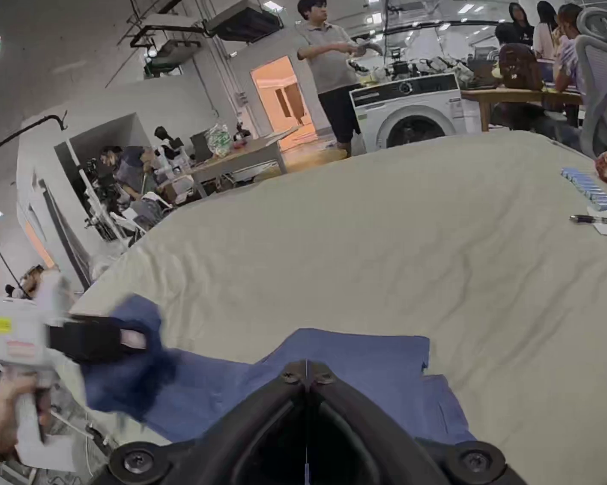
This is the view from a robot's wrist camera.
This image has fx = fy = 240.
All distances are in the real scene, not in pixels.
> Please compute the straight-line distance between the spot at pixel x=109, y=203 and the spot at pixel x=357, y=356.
347.1 centimeters
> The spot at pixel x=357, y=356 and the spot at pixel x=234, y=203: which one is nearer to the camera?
the spot at pixel x=357, y=356
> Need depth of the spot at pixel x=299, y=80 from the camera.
510.8 centimeters
